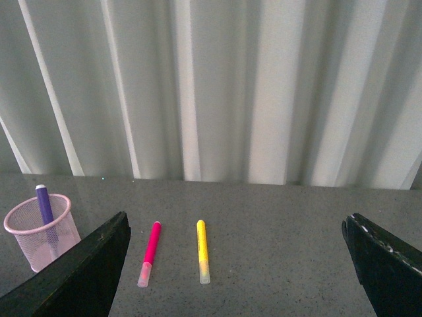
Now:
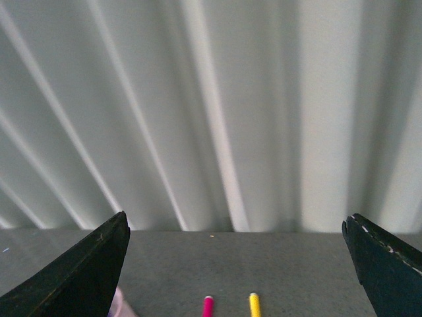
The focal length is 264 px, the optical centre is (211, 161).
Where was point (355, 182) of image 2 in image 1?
[295, 133]
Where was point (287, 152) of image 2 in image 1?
[243, 99]
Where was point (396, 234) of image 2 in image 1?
[324, 187]
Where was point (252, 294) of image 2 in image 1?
[199, 221]
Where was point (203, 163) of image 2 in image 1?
[166, 105]
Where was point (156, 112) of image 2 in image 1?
[132, 39]
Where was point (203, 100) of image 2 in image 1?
[177, 35]
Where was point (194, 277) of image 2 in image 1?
[144, 210]
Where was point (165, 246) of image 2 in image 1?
[115, 188]
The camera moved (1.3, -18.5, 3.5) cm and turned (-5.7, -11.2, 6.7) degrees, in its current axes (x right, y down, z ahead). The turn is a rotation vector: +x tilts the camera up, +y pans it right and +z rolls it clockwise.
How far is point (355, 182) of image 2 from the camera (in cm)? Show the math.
Match in image 1: (295, 133)
Lens distortion: small
Without the rotation = (295, 133) rotated by (5.7, 11.2, -6.7) degrees = (353, 88)
Disparity in y = 88 - 182 = -94 px
Pixels from centre = 88 - 161 = -73 px
Depth = (focal length * move down - pixels from centre * move ahead) / disparity = (264 * (-18.5) - (-73) * 3.5) / (-94) = (-4884 - (-255.5)) / (-94) = -4628.5 / (-94) = 49.2 cm
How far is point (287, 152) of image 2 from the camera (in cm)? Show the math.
Match in image 1: (243, 99)
Lens distortion: small
Without the rotation = (243, 99) rotated by (5.7, 11.2, -6.7) degrees = (289, 60)
Disparity in y = 60 - 152 = -92 px
Pixels from centre = 60 - 161 = -101 px
Depth = (focal length * move down - pixels from centre * move ahead) / disparity = (264 * (-18.5) - (-101) * 3.5) / (-92) = (-4884 - (-353.5)) / (-92) = -4530.5 / (-92) = 49.2 cm
